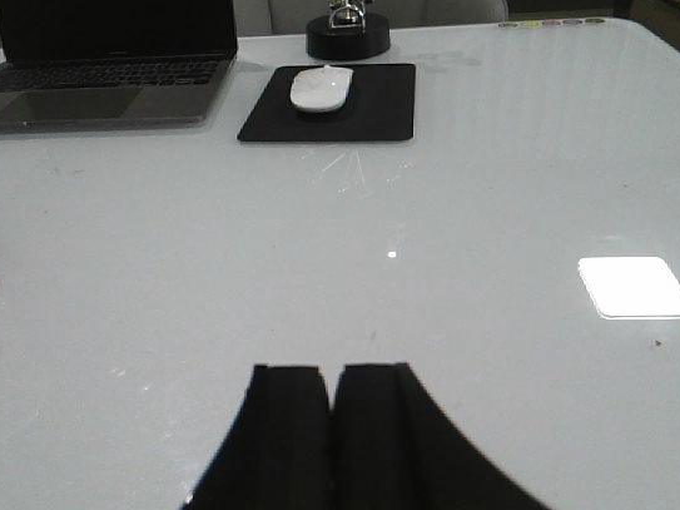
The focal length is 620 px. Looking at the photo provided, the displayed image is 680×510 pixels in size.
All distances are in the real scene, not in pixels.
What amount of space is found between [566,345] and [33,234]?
1.226 ft

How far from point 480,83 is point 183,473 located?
524 millimetres

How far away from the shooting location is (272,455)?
89mm

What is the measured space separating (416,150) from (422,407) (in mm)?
459

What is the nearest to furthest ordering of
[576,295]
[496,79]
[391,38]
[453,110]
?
[576,295] < [453,110] < [496,79] < [391,38]

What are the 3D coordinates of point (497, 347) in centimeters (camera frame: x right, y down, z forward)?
(8.6, 5.0, 34.0)

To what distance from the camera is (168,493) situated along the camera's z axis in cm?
27.5

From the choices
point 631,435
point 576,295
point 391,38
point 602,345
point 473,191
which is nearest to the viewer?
point 631,435

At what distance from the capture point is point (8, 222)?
18.53 inches

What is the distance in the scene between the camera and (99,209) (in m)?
0.481

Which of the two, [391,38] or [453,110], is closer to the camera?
[453,110]

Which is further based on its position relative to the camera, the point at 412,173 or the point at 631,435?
the point at 412,173

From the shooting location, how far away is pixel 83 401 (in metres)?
0.321

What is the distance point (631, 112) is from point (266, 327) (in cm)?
42.4

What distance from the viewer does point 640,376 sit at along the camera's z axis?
0.320m

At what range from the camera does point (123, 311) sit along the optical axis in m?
0.378

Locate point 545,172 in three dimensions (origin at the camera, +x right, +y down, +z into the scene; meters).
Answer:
(0.163, -0.066, 0.497)

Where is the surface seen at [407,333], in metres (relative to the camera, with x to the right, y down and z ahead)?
(0.038, 0.045, 0.351)

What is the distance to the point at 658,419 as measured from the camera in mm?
298

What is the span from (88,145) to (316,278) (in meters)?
0.311

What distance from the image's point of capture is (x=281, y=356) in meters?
0.341

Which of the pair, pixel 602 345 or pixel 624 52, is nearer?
pixel 602 345
